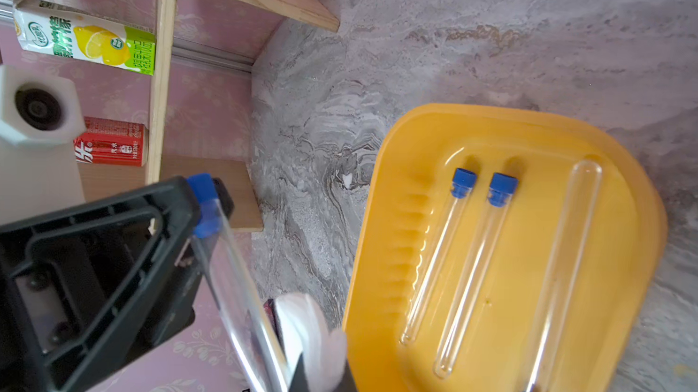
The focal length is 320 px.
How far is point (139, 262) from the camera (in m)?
0.112
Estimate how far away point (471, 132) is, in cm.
23.0
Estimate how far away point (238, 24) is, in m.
0.667
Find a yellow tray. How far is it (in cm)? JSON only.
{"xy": [368, 253], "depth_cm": 26.8}
